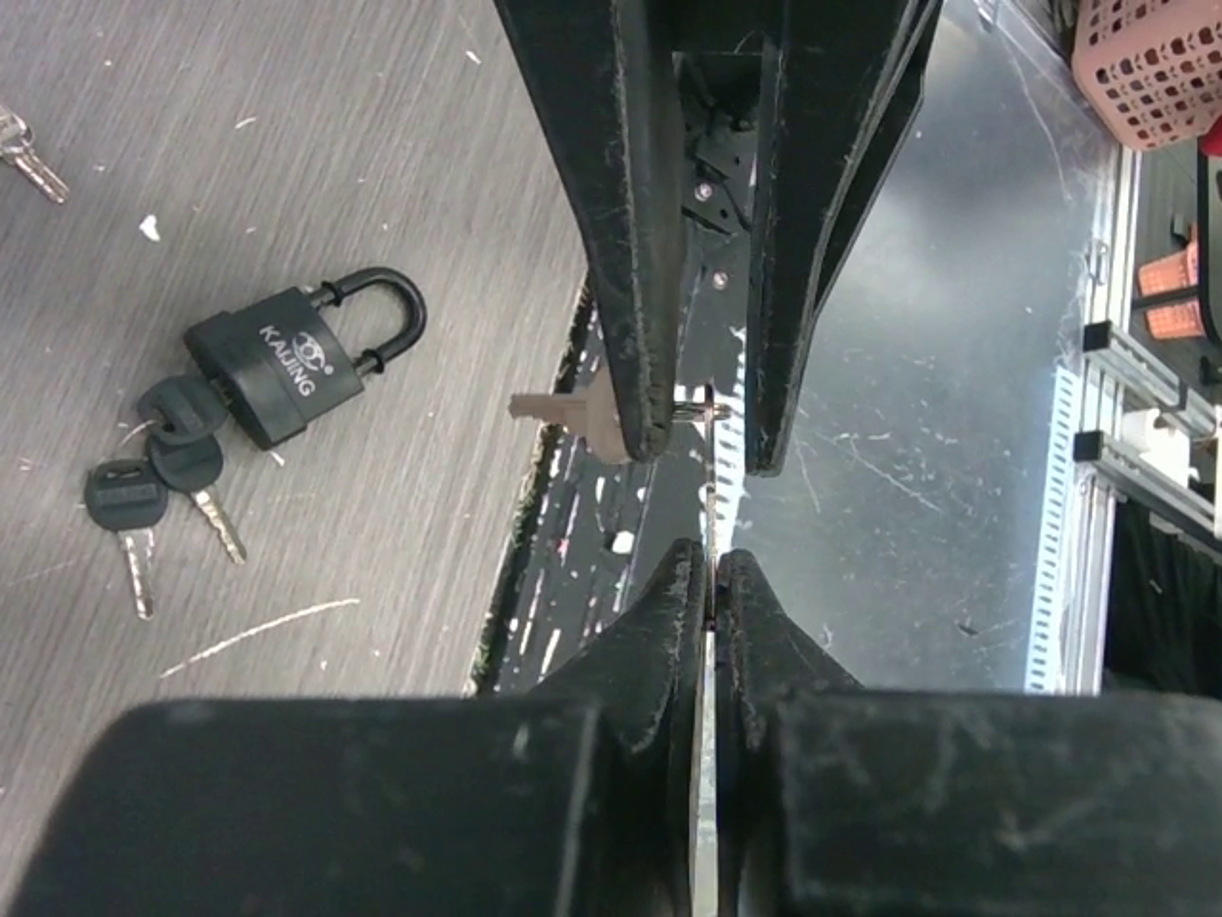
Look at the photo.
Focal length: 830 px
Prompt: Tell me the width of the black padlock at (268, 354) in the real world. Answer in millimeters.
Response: Looks like 52 mm.

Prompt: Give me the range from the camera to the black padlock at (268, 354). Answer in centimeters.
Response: Approximately 33.8 cm.

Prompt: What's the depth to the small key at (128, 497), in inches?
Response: About 12.6 in from the camera.

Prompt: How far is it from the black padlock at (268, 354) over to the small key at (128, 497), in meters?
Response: Roughly 0.076 m.

